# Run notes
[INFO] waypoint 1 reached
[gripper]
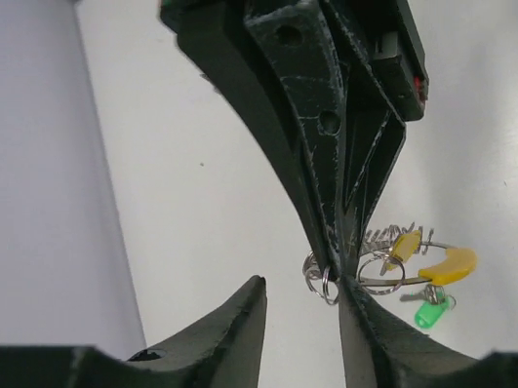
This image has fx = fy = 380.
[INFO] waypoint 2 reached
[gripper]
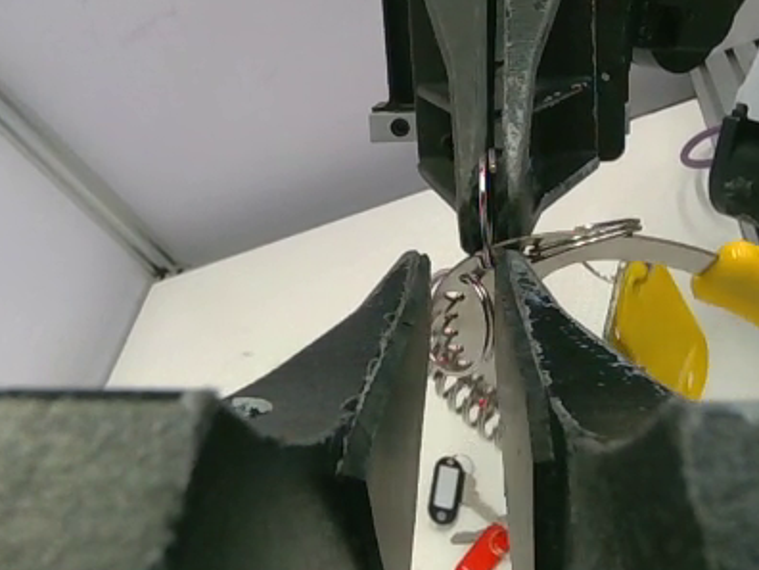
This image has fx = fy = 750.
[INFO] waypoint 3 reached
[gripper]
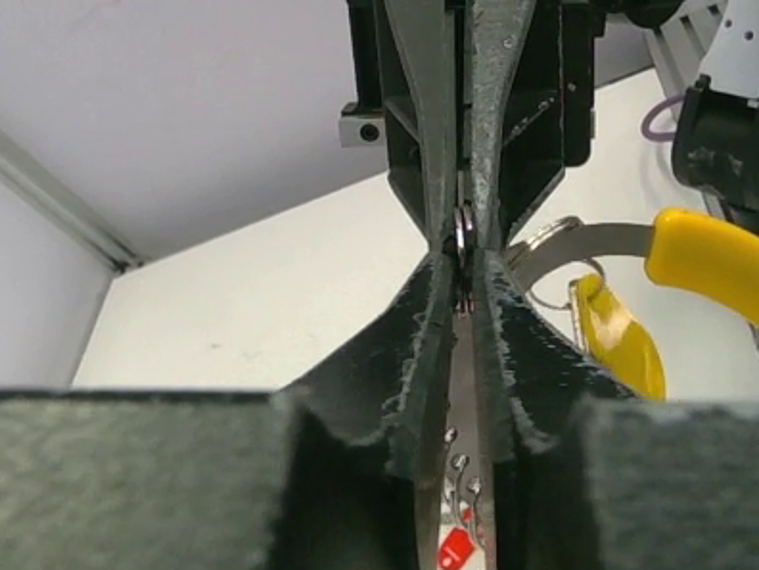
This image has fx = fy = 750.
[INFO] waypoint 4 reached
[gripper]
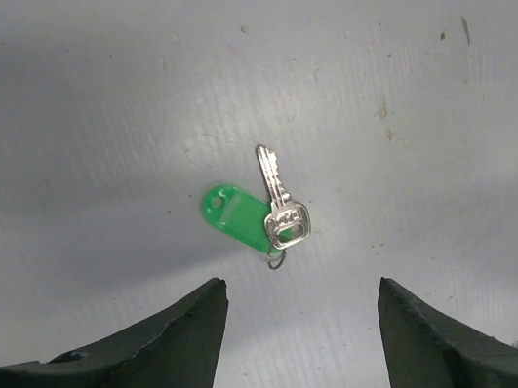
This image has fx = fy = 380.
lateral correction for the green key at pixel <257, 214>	left
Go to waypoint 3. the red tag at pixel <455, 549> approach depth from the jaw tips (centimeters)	4.8
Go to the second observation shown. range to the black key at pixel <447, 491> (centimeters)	53.8
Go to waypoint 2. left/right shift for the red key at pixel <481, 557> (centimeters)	right: 1.1
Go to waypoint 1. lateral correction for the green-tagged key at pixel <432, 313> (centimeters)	right: 14.1
